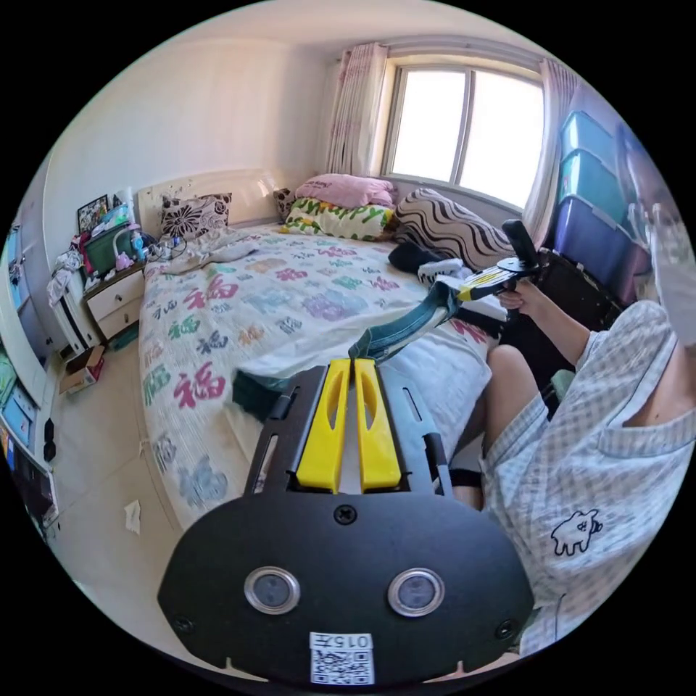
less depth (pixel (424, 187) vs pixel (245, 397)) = pixel (245, 397)
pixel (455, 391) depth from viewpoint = 40.7 centimetres
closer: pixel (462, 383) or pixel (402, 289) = pixel (462, 383)
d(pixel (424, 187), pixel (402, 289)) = 134.9 centimetres
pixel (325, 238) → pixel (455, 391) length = 128.1 centimetres
